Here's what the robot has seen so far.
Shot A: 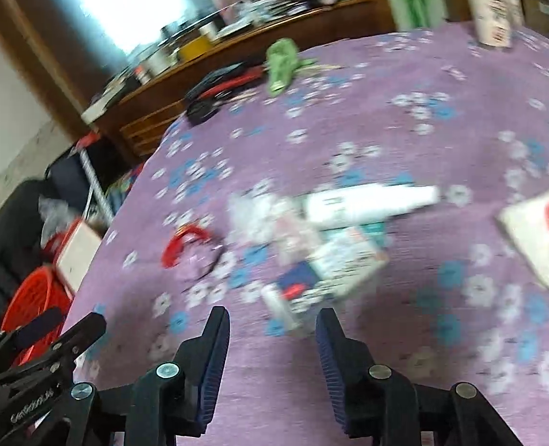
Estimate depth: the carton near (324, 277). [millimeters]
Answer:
178 mm or so.
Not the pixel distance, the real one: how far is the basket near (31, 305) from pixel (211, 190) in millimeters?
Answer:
I'd say 427 mm.
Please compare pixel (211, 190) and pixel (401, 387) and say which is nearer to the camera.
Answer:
Pixel (401, 387), I think.
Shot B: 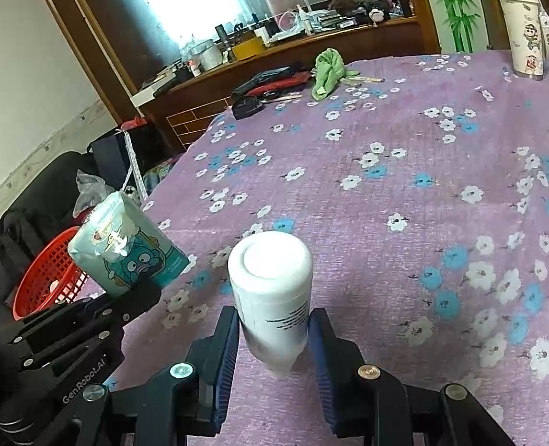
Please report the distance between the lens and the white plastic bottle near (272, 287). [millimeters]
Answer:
That's 92 mm.
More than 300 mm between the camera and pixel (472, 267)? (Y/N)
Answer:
N
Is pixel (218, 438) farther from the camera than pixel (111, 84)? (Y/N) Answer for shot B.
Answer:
N
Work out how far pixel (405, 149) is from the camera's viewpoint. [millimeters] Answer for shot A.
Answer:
I'd estimate 281 mm.
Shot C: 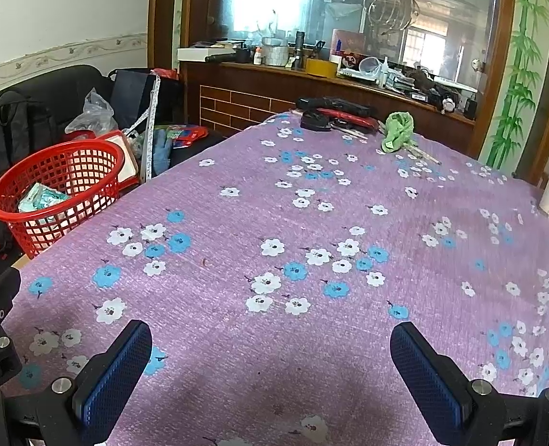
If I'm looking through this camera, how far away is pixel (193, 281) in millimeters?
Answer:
I'd estimate 238 mm.
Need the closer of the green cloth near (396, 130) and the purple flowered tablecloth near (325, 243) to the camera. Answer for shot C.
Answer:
It looks like the purple flowered tablecloth is nearer.
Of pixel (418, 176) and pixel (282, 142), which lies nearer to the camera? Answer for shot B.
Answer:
Pixel (418, 176) sits closer.
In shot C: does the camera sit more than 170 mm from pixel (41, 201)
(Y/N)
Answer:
Y
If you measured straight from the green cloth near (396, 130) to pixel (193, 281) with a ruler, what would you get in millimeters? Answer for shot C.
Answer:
Around 565 mm, point to point.
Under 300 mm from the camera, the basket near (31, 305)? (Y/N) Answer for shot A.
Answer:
N
